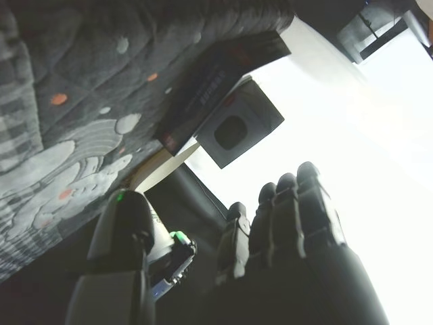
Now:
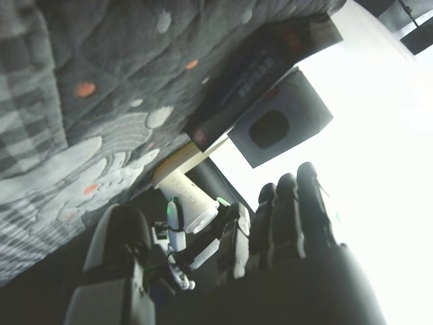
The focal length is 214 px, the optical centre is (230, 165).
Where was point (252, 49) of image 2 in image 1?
[208, 63]
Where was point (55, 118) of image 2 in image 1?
[33, 123]
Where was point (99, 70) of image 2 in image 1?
[70, 84]
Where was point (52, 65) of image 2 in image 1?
[32, 80]
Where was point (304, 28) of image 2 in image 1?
[253, 45]
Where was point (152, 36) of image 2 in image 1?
[113, 56]
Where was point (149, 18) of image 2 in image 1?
[109, 43]
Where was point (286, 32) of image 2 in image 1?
[236, 48]
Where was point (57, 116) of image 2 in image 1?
[34, 121]
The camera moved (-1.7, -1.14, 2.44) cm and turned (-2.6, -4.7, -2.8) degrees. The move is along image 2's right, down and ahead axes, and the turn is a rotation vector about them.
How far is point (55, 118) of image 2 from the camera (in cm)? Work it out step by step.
Same point in image 1: (33, 123)
Lens distortion: too large to triangulate
Estimated depth ~ 8.9 cm
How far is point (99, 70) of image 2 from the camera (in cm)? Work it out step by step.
Same point in image 1: (70, 84)
Lens distortion: too large to triangulate
Estimated depth ~ 8.3 cm
